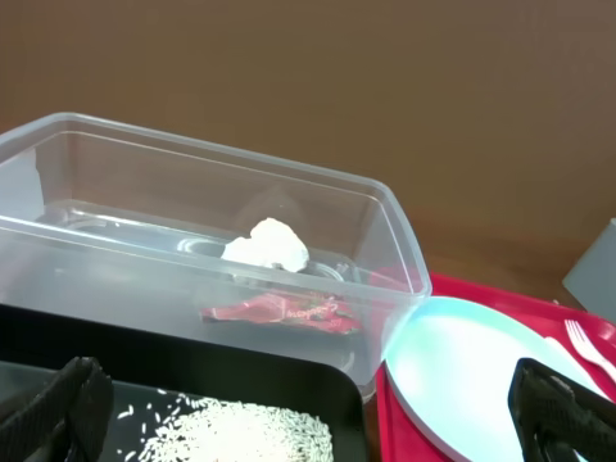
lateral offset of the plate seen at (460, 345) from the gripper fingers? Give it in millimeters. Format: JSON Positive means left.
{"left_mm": -136}
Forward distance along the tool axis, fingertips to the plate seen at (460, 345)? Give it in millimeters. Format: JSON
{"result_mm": 228}
